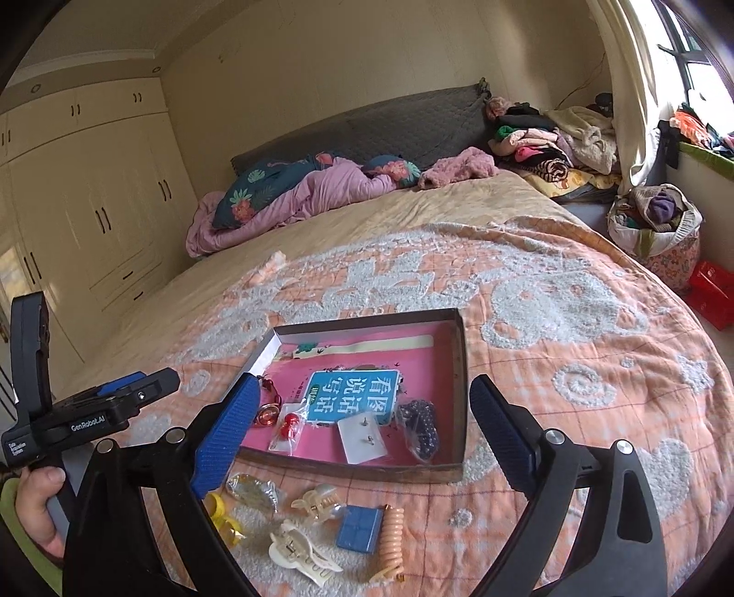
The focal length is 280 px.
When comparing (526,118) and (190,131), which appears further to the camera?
(190,131)

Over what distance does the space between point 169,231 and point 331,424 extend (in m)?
2.75

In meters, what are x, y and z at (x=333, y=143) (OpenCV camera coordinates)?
(-0.234, -1.167, 1.854)

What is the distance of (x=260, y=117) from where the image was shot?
198.0 centimetres

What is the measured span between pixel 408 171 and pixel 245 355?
131.6 cm

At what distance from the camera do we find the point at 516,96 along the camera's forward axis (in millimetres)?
1479

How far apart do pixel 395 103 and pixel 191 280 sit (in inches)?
70.21

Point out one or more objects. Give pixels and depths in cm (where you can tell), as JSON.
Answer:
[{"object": "white stud card", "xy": [365, 439], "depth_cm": 26.2}, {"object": "blue square", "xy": [360, 526], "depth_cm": 17.6}, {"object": "peach coil tie", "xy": [390, 540]}, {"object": "brown-strap watch", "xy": [269, 407], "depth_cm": 31.4}, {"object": "shallow box", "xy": [459, 368]}]

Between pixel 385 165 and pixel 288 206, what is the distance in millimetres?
586

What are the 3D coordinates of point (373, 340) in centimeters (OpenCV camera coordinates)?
(1.3, 5.8, 41.0)

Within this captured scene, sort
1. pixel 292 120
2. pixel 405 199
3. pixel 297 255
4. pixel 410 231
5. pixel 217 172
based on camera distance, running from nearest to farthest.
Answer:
pixel 410 231 → pixel 297 255 → pixel 405 199 → pixel 292 120 → pixel 217 172

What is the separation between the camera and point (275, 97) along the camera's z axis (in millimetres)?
1872

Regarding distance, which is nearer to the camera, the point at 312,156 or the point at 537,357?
the point at 537,357

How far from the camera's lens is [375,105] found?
174.7 cm

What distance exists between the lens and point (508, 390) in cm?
26.3

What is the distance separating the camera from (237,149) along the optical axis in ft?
7.10

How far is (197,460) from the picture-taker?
0.06 meters

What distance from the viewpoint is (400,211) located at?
3.467ft
